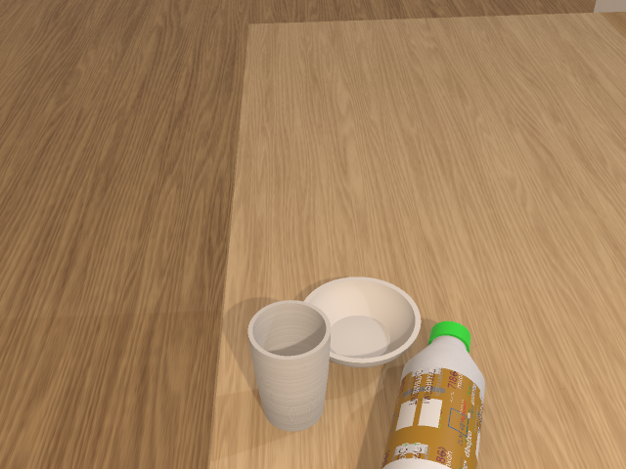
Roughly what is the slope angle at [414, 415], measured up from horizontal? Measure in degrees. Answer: 29
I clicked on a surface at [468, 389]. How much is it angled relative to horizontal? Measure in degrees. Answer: 36
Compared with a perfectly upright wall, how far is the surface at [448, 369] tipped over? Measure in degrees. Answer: 85
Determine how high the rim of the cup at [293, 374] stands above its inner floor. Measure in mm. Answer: 76
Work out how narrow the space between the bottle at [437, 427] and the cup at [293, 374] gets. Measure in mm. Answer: 49
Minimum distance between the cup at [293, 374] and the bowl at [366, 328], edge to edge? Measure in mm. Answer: 8
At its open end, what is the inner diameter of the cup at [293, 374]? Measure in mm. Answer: 48
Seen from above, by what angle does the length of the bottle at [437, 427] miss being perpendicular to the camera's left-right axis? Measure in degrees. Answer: 16
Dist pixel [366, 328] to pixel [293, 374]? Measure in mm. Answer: 125
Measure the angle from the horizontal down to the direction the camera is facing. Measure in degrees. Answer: 38
